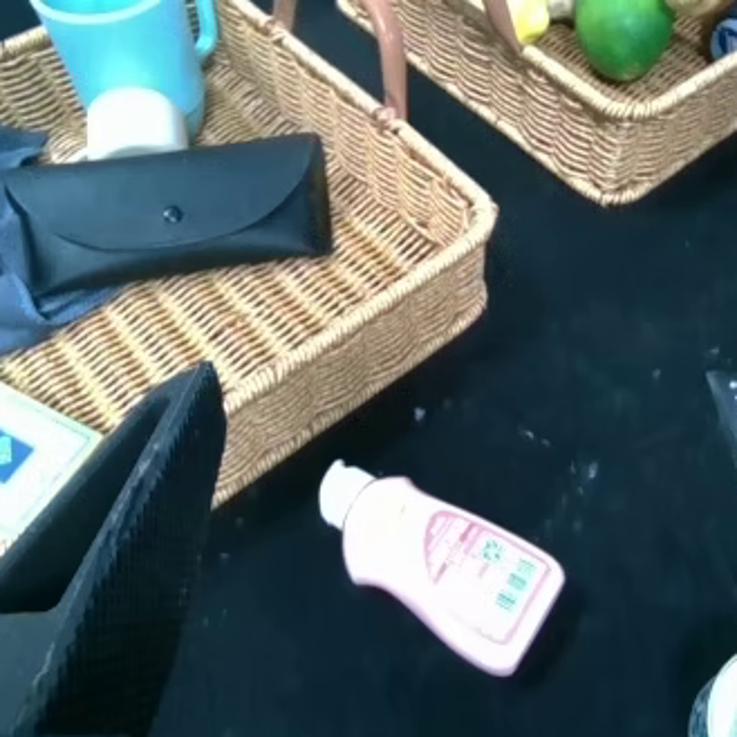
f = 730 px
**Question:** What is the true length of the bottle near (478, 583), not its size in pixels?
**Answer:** 110 millimetres.

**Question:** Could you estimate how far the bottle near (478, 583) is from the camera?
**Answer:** 296 millimetres.

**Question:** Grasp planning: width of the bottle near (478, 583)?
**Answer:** 45 millimetres.

